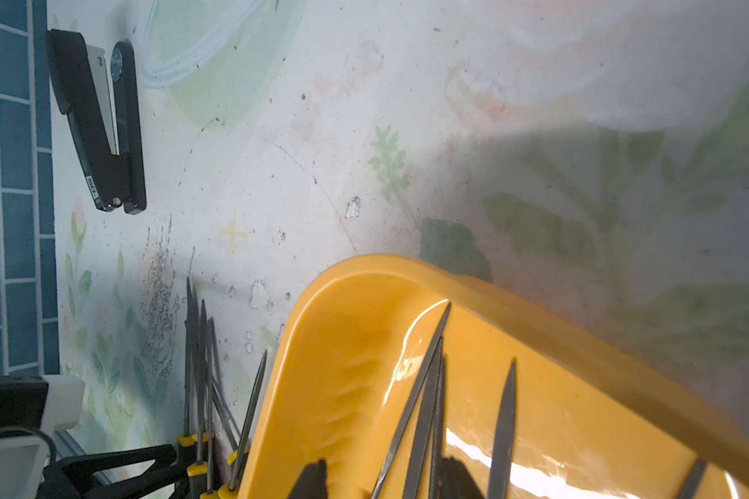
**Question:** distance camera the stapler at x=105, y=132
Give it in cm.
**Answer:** 34.6 centimeters

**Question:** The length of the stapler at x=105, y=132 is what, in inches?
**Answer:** 5.6 inches

